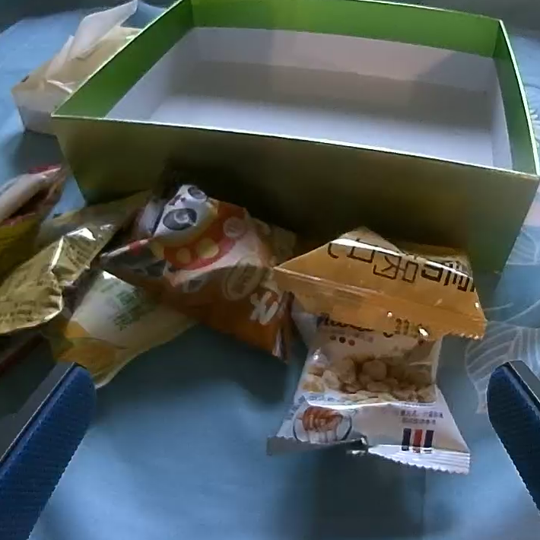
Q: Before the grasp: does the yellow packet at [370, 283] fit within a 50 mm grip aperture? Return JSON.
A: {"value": true}
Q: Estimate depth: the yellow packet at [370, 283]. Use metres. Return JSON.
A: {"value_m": 0.176}
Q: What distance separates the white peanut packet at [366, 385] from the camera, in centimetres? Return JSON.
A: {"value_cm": 17.3}
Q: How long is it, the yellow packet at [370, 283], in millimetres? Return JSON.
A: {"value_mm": 76}
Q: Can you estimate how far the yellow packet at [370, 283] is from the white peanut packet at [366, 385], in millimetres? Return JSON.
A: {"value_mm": 40}
